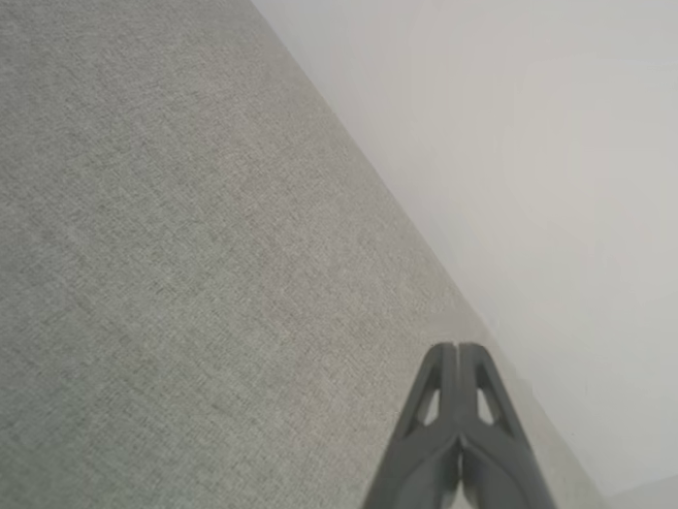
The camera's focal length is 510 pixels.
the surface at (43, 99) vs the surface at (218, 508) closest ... the surface at (218, 508)
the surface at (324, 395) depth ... 234 mm
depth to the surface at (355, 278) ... 289 mm
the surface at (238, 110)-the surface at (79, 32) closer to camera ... the surface at (79, 32)
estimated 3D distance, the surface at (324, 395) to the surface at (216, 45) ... 211 mm
